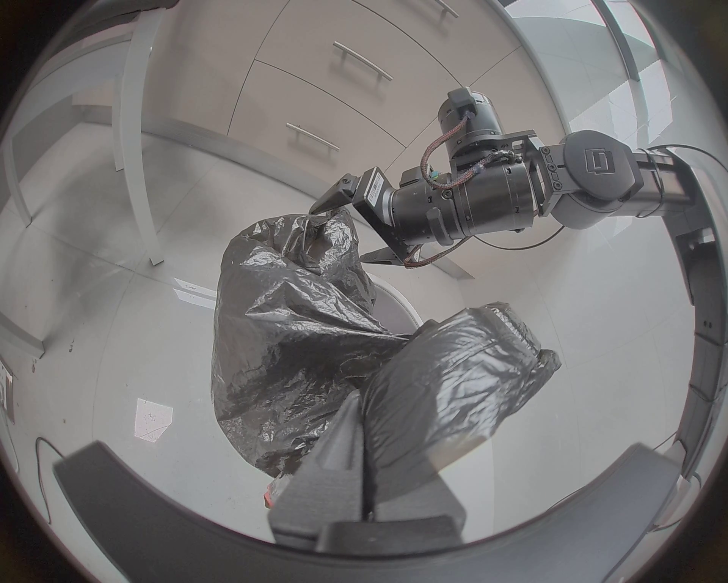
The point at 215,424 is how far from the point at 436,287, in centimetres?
It's about 93.3 centimetres.
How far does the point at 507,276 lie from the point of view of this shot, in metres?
Depth: 0.858 metres.
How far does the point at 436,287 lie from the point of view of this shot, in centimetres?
91.3 centimetres or so.
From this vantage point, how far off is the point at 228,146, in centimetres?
44.9 centimetres, roughly.
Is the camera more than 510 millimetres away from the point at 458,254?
Yep.
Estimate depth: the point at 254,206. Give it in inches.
Roughly 19.3 inches from the viewpoint.
